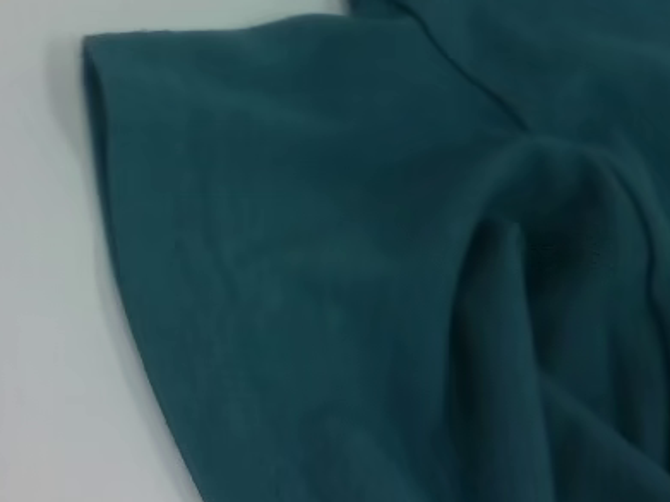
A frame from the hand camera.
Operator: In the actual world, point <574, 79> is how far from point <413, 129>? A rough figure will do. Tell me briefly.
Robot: As the crow flies, point <574, 79> to point <413, 129> is 5 cm.
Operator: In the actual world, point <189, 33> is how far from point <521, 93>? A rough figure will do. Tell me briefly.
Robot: As the crow flies, point <189, 33> to point <521, 93> is 9 cm.
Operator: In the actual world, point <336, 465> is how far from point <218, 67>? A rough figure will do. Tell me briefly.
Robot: As the crow flies, point <336, 465> to point <218, 67> is 9 cm.
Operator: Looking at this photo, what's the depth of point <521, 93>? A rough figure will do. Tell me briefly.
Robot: Point <521, 93> lies at roughly 27 cm from the camera.
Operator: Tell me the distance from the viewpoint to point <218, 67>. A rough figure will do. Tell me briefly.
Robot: Measured from the camera, point <218, 67> is 24 cm away.
